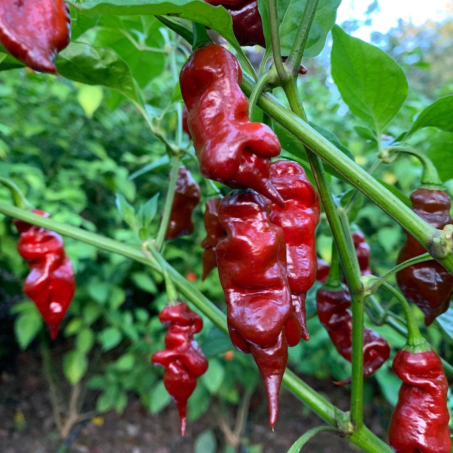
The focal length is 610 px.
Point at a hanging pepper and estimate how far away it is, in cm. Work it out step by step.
Pixel: (257, 288)
Endpoints: (241, 192), (274, 422)
Apparent size = sqrt((274 - 241)**2 + (422 - 192)**2) = 232 px
Actual size ~ 7.5 cm
Distance from the camera = focal length * actual size / apparent size = 610 * 7.5 / 232 = 19.7 cm
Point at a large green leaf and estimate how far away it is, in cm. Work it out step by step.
Pixel: (367, 79)
Endpoints: (334, 27), (391, 118)
Apparent size = sqrt((391 - 334)**2 + (118 - 27)**2) = 107 px
Actual size ~ 4.6 cm
Distance from the camera = focal length * actual size / apparent size = 610 * 4.6 / 107 = 26.2 cm
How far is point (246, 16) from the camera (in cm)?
21.2
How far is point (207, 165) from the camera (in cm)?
17.7
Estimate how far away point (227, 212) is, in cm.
20.1
